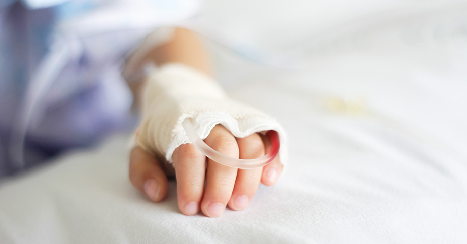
the gauze wrap at (196, 106) ↔ pixel (355, 110) distance:
116 millimetres
the gauze wrap distance from viewpoint:
180 millimetres
nearer item, pixel (245, 177) vs pixel (355, 110):
Pixel (245, 177)
distance between pixel (186, 135) and pixel (372, 114):
133 millimetres
which nearer pixel (372, 114) or pixel (186, 135):
Pixel (186, 135)
